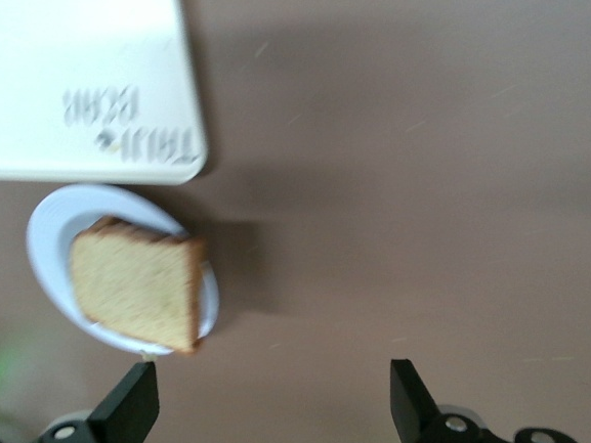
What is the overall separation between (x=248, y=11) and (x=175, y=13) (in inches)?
2.36

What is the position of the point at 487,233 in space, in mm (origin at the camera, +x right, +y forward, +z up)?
(166, 340, -11)

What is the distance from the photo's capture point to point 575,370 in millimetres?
385

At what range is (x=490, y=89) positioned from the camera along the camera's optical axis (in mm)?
287

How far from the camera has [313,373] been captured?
0.476m

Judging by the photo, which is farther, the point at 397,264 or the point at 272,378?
the point at 272,378

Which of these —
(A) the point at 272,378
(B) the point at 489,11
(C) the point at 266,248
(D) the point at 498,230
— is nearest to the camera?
(B) the point at 489,11

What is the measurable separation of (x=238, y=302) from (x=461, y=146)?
28.4cm

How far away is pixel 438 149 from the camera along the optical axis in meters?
0.317

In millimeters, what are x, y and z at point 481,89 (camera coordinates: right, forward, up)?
(137, 289, 97)

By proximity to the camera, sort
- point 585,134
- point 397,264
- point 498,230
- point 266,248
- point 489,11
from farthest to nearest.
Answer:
point 266,248 > point 397,264 > point 498,230 > point 585,134 > point 489,11

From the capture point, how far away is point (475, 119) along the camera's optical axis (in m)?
0.299

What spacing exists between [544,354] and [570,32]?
0.963 feet

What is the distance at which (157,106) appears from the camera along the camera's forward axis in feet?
1.165

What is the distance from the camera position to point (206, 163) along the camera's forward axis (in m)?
0.374

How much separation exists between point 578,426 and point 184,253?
0.450 metres

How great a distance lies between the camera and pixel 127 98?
35.9 cm

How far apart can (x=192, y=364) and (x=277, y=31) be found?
1.382ft

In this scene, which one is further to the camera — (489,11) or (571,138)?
(571,138)

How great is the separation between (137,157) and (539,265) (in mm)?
382

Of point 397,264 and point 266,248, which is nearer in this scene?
point 397,264

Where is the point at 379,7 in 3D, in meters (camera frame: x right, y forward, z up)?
(0.060, 0.280, 0.152)

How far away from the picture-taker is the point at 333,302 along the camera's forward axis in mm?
417
